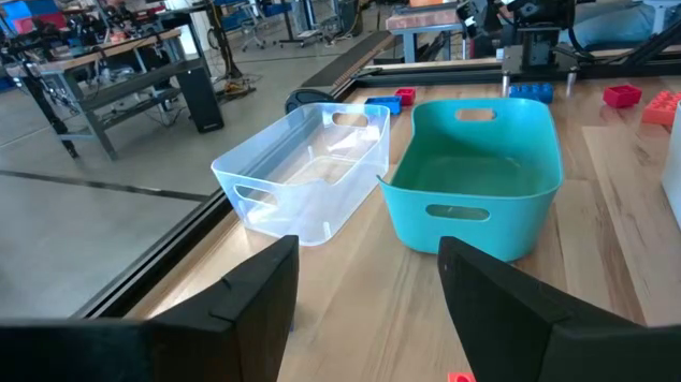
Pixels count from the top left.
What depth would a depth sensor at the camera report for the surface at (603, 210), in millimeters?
~323 millimetres.
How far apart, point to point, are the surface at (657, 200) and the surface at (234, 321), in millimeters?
~414 millimetres.
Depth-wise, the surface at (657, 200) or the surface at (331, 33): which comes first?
The surface at (657, 200).
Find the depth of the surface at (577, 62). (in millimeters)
~603 millimetres.
